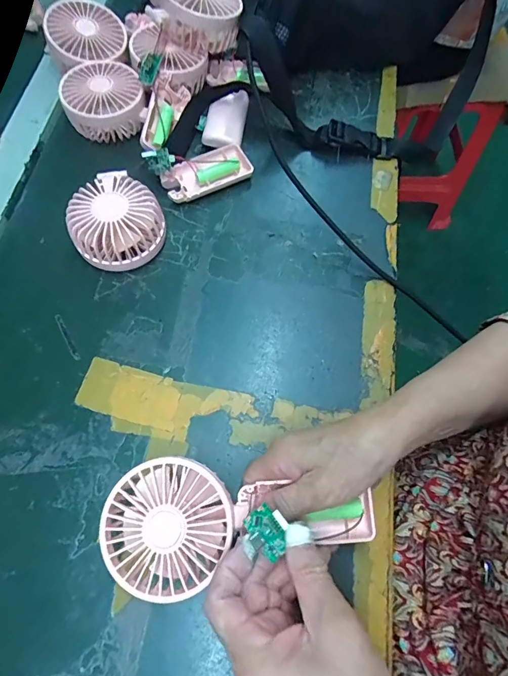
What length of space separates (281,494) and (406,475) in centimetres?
14.7

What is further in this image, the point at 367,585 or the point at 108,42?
the point at 108,42

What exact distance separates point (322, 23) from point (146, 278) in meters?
0.381

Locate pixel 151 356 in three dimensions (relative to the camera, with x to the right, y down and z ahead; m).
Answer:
(-0.092, 0.016, 0.351)

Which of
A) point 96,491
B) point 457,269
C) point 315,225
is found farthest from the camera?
point 457,269

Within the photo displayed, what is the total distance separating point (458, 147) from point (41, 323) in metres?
1.293

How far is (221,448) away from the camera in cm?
32.1

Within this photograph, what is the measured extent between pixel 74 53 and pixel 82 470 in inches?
17.91

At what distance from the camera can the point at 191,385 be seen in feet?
1.123

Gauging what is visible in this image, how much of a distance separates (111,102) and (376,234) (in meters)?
0.314

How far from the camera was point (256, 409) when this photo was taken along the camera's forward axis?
1.102 ft

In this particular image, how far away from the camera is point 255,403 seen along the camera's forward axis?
1.109 ft

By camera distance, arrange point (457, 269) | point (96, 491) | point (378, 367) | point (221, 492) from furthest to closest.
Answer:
1. point (457, 269)
2. point (378, 367)
3. point (96, 491)
4. point (221, 492)

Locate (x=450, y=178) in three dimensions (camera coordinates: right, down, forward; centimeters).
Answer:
(60.9, -49.6, 121.9)

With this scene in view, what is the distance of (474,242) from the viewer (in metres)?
1.507

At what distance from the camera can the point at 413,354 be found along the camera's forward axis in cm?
118.9

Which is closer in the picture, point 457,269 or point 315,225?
point 315,225

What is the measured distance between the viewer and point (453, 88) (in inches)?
36.39

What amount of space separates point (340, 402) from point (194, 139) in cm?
33.9

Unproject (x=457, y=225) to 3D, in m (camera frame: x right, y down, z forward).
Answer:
(0.735, -0.409, 1.425)

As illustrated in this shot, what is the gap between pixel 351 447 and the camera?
0.824ft

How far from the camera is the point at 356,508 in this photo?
27.6 cm

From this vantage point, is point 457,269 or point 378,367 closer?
point 378,367
